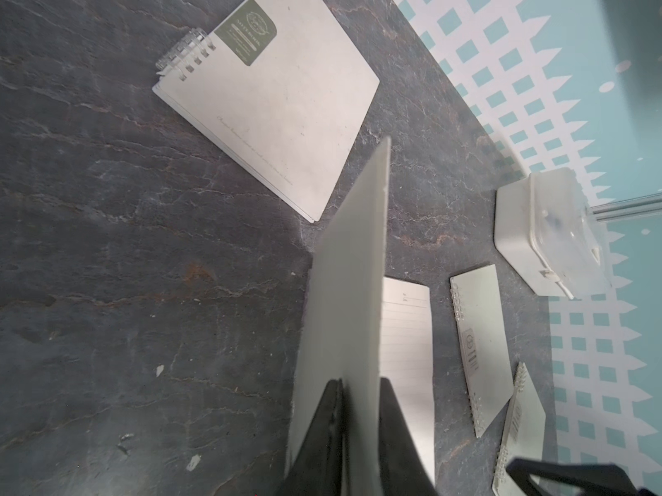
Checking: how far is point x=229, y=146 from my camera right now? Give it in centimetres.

22.2

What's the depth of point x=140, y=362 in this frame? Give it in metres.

0.178

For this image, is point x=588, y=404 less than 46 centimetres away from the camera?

No

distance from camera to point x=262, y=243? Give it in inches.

9.2

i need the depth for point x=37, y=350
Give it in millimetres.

155

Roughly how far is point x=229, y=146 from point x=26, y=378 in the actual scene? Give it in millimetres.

167

